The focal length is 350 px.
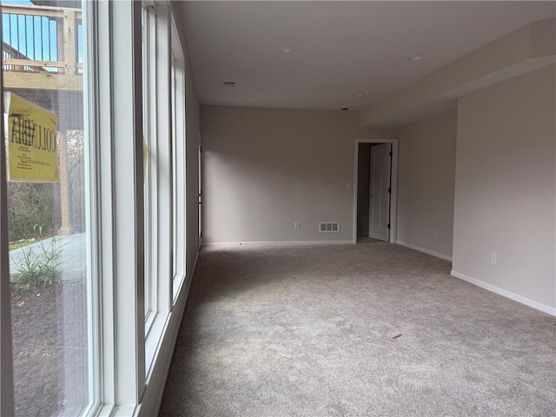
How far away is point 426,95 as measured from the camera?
4523mm

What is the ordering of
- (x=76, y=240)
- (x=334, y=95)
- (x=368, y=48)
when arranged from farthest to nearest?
(x=334, y=95), (x=368, y=48), (x=76, y=240)

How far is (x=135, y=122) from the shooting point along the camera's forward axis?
125cm

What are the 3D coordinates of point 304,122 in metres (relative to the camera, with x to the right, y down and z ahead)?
(0.51, -1.63, 6.62)

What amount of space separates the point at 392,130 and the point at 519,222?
3807 millimetres

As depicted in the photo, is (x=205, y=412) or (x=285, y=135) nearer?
(x=205, y=412)

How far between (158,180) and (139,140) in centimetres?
99

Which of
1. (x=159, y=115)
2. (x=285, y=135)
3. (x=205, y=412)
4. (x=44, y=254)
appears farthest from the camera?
(x=285, y=135)

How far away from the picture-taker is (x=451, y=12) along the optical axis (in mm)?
2846

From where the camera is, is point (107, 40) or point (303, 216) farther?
point (303, 216)

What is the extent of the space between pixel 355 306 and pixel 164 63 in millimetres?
2542

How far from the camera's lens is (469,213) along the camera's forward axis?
4168 mm

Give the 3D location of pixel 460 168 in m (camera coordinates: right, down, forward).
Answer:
(2.26, -0.50, 4.30)

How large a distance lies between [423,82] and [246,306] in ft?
12.0

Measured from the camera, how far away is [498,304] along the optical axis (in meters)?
3.33

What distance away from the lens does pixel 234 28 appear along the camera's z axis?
3178 mm

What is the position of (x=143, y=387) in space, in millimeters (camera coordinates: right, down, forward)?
(-534, 713, 1380)

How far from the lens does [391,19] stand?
2.97 metres

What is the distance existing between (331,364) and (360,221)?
20.5 ft

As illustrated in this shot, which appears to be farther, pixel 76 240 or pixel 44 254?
pixel 76 240

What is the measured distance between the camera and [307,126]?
663 cm

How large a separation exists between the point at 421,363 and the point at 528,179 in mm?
2313

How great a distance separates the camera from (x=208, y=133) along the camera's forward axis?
636 cm
